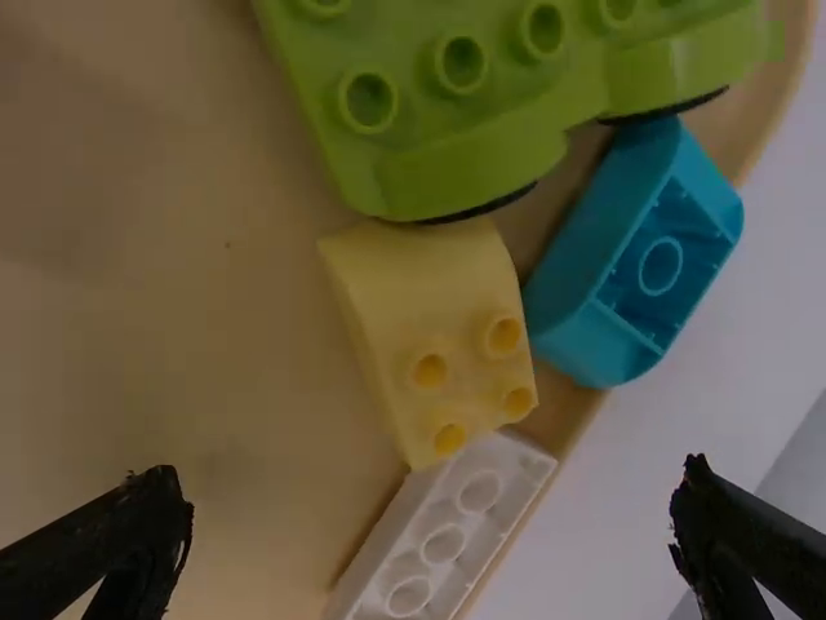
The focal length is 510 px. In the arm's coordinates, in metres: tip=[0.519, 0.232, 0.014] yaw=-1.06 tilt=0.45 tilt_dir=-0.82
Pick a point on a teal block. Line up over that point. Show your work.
Teal block: pixel (594, 258)
Spot straight below the gripper: (406, 468)
Gap right in the picture ≈ 0.044 m
Gap up in the picture ≈ 0.040 m
Picture right, in the arm's axes = (cos(yaw), sin(yaw)) = (cos(-1.06), sin(-1.06)) = (0.489, -0.872)
Picture up, in the arm's axes = (-sin(yaw), cos(yaw)) = (0.872, 0.489)
Move = gap right · picture right + gap up · picture up = 0.044 · (0.489, -0.872) + 0.040 · (0.872, 0.489) = (0.056, -0.019) m
Target = tip + move = (0.519, 0.232) + (0.056, -0.019) = (0.575, 0.213) m
Distance to move = √(0.056² + (-0.019)²) = 0.059 m
Lined up to begin with (within 0.02 m)? 0.059 ≥ 0.02, so no
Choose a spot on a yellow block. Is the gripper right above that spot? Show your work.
Yellow block: pixel (389, 304)
Spot straight below the gripper: (406, 468)
Gap right in the picture ≈ -0.002 m
Gap up in the picture ≈ 0.035 m
Picture right, in the arm's axes = (cos(yaw), sin(yaw)) = (cos(-1.06), sin(-1.06)) = (0.489, -0.872)
Picture up, in the arm's axes = (-sin(yaw), cos(yaw)) = (0.872, 0.489)
Move = gap right · picture right + gap up · picture up = -0.002 · (0.489, -0.872) + 0.035 · (0.872, 0.489) = (0.030, 0.019) m
Target = tip + move = (0.519, 0.232) + (0.030, 0.019) = (0.549, 0.251) m
Distance to move = √(0.030² + 0.019²) = 0.036 m
Lined up (within 0.02 m)? 0.036 ≥ 0.02, so no
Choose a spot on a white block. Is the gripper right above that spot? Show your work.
White block: pixel (439, 518)
Spot straight below the gripper: (406, 468)
Gap right in the picture ≈ 0.011 m
Gap up in the picture ≈ -0.023 m
Picture right, in the arm's axes = (cos(yaw), sin(yaw)) = (cos(-1.06), sin(-1.06)) = (0.489, -0.872)
Picture up, in the arm's axes = (-sin(yaw), cos(yaw)) = (0.872, 0.489)
Move = gap right · picture right + gap up · picture up = 0.011 · (0.489, -0.872) + (-0.023) · (0.872, 0.489) = (-0.015, -0.021) m
Target = tip + move = (0.519, 0.232) + (-0.015, -0.021) = (0.504, 0.211) m
Distance to move = √((-0.015)² + (-0.021)²) = 0.026 m
Lined up (within 0.02 m)? 0.026 ≥ 0.02, so no
